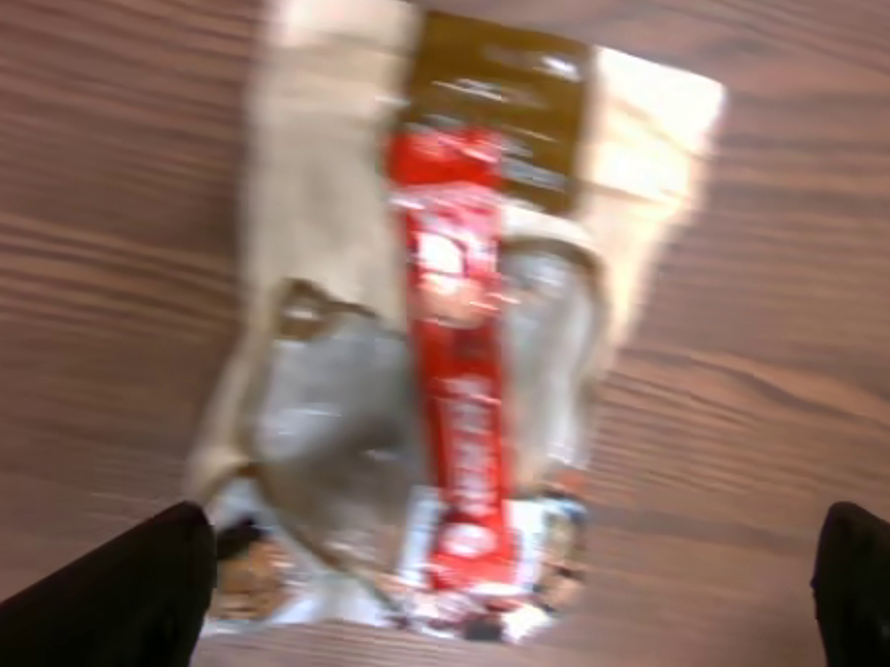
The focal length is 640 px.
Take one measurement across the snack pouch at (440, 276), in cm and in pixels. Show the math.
True span: about 21.8 cm
Opposite edges: (356, 620), (502, 26)
Apparent span = sqrt((502 - 356)^2 + (620 - 26)^2) = 612 px
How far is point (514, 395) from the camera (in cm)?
22.2
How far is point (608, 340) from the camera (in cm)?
24.6
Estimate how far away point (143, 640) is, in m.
0.080
